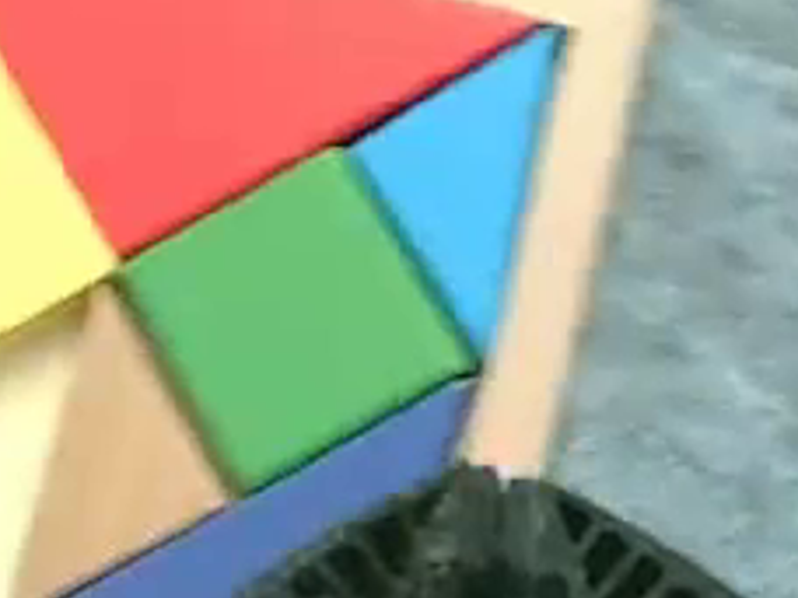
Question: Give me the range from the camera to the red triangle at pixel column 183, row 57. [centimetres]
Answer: 21.6 cm

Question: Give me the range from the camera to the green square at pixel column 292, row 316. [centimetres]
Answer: 21.0 cm

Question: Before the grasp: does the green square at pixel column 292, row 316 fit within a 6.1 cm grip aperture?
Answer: yes

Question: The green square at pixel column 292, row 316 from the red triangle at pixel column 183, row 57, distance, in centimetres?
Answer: 3.9 cm

